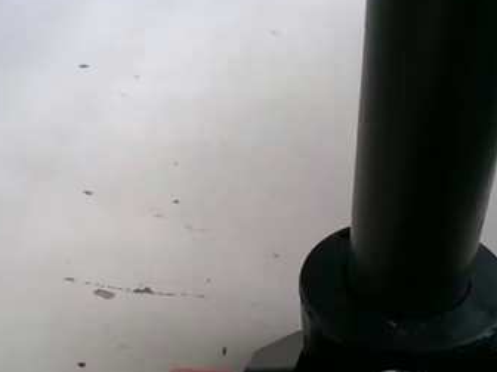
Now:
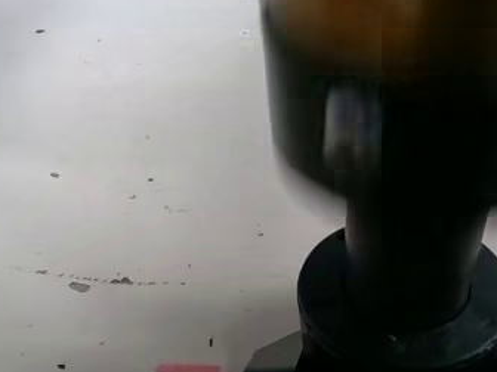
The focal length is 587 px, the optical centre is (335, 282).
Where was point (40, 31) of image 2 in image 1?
[83, 66]
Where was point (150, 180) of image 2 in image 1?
[175, 202]
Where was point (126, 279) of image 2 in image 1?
[148, 289]
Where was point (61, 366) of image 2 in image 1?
[81, 365]
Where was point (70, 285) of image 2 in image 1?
[95, 292]
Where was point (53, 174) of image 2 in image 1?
[86, 192]
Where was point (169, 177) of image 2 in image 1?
[193, 200]
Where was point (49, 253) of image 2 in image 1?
[77, 262]
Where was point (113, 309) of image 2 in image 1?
[133, 315]
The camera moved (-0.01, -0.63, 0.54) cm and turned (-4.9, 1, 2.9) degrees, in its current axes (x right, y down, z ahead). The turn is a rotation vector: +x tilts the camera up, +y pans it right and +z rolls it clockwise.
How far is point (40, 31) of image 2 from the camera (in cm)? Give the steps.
In image 1: (83, 66)
Lens distortion: small
Without the rotation = (83, 66) rotated by (4.9, -1, -2.9) degrees = (49, 19)
Parallax in y = 19 − 31 = -12 px
Pixels from centre = 19 − 282 = -263 px
Depth = (focal length × move down − pixels from centre × move ahead) ÷ parallax = (587 × (-0.63) − (-263) × 0.54) ÷ (-12) = (-369.81 − (-142.02)) ÷ (-12) = -227.79 ÷ (-12) = 19.0 cm
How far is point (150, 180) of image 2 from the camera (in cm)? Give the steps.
In image 1: (175, 202)
Lens distortion: small
Without the rotation = (175, 202) rotated by (4.9, -1, -2.9) degrees = (156, 158)
Parallax in y = 158 − 180 = -22 px
Pixels from centre = 158 − 282 = -124 px
Depth = (focal length × move down − pixels from centre × move ahead) ÷ parallax = (587 × (-0.63) − (-124) × 0.54) ÷ (-22) = (-369.81 − (-66.96)) ÷ (-22) = -302.85 ÷ (-22) = 13.8 cm
